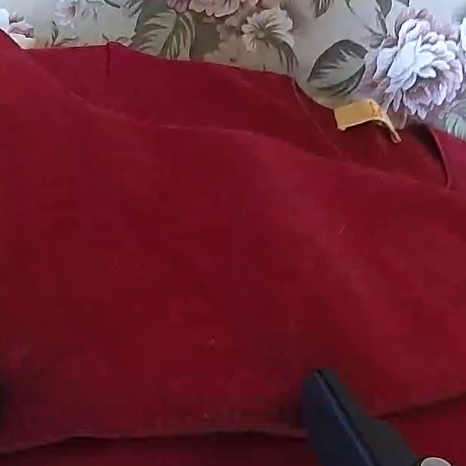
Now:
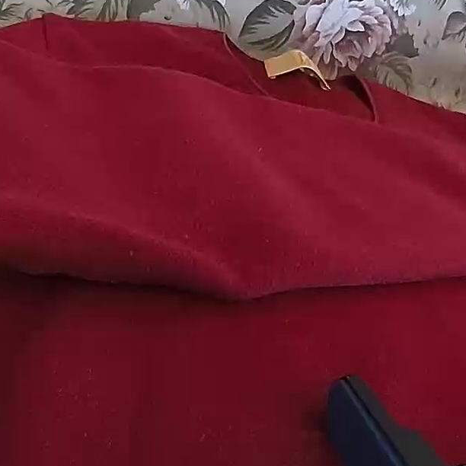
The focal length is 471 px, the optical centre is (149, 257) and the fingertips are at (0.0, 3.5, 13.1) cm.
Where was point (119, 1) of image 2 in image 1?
[181, 39]
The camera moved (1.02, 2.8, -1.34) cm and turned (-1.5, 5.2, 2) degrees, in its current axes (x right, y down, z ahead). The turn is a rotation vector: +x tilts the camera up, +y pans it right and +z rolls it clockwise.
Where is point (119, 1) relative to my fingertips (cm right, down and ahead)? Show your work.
Same point in image 1: (181, 39)
Lens distortion: too large to triangulate
Estimated depth ≈ 27.3 cm
Right of the camera ≈ -2.0 cm
Down from the camera ≈ -16.6 cm
From the fingertips = (right, down, depth) - fingertips = (-2.0, -16.6, 27.3) - (0.0, 3.5, 13.1) = (-2.0, -20.1, 14.2) cm
Between the fingers? no
